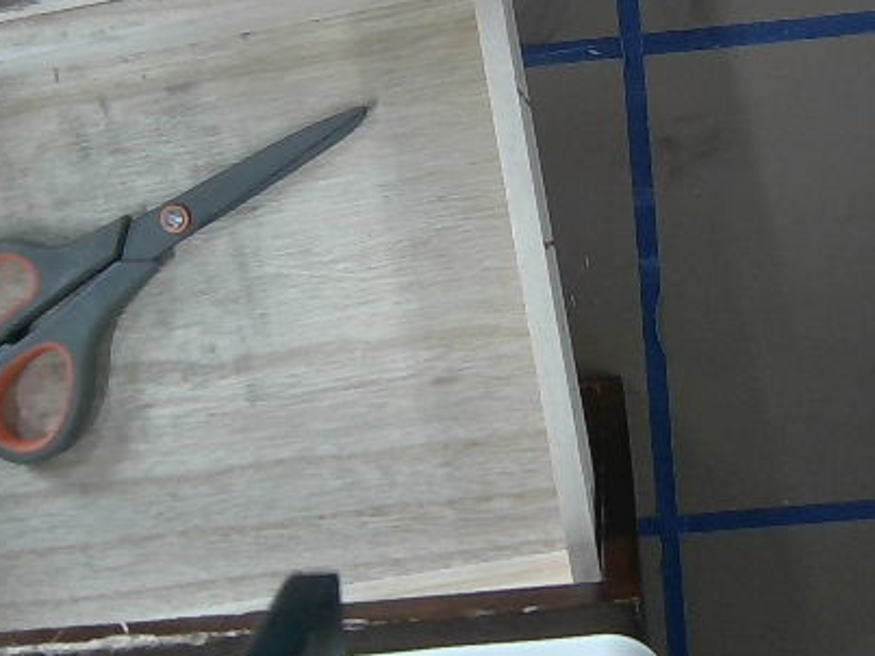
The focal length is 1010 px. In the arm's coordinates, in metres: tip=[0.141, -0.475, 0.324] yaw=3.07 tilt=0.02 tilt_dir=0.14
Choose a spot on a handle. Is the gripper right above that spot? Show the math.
Handle: pixel (44, 381)
Spot straight below the gripper: (614, 268)
Gap right in the image ~ -0.213 m
Gap up in the image ~ -0.021 m
Image right, in the arm's axes = (cos(yaw), sin(yaw)) = (cos(3.07), sin(3.07)) = (-0.997, 0.072)
Image up, in the arm's axes = (-sin(yaw), cos(yaw)) = (-0.072, -0.997)
Move = gap right * image right + gap up * image up = -0.213 * (-0.997, 0.072) + (-0.021) * (-0.072, -0.997) = (0.214, 0.006) m
Target = tip + move = (0.141, -0.475) + (0.214, 0.006) = (0.355, -0.469) m
Distance to move = sqrt(0.214**2 + 0.006**2) = 0.214 m
Lined up (within 0.02 m)? 0.214 >= 0.02, so no
